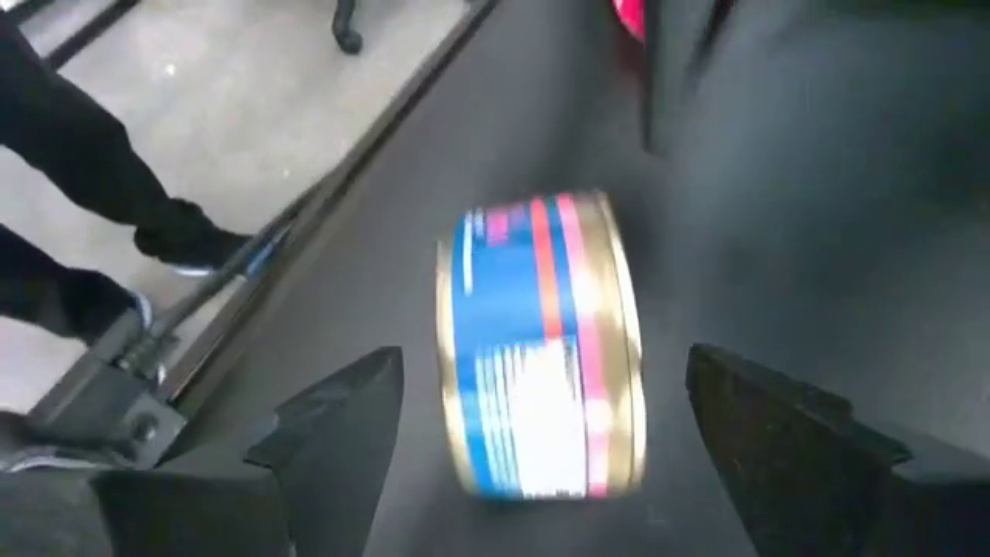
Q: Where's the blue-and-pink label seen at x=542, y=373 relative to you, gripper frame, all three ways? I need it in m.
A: left by 0.002 m, down by 0.001 m, back by 0.002 m
